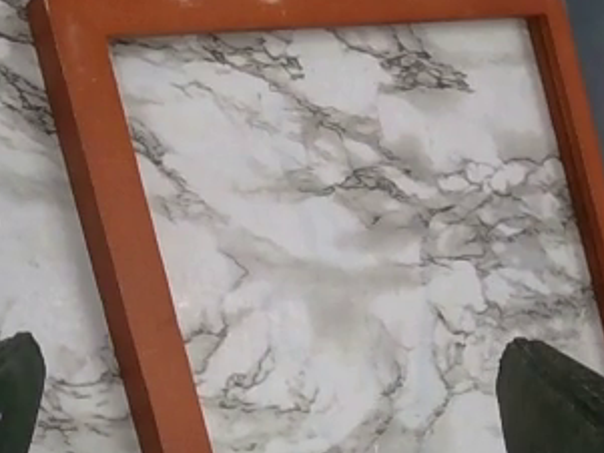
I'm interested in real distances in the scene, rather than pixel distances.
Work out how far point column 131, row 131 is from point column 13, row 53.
Close to 0.054 metres.
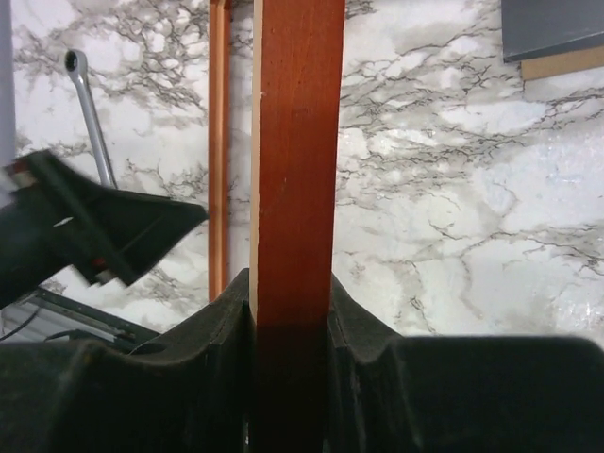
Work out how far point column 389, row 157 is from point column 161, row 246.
Close to 0.207 metres.
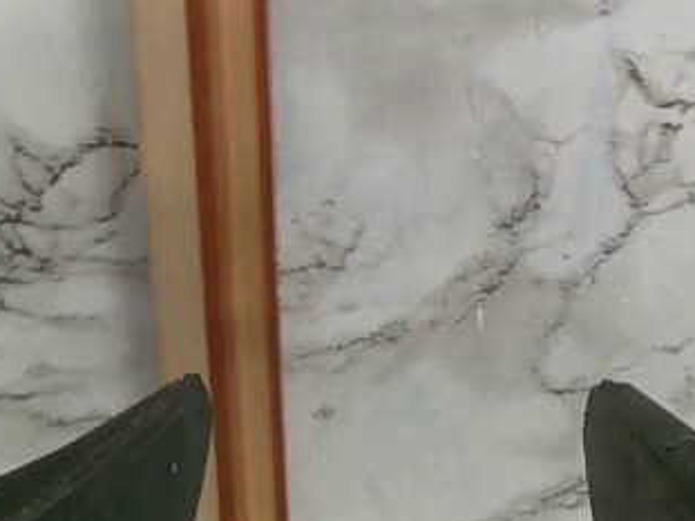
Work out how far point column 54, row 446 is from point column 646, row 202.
Close to 0.174 metres.
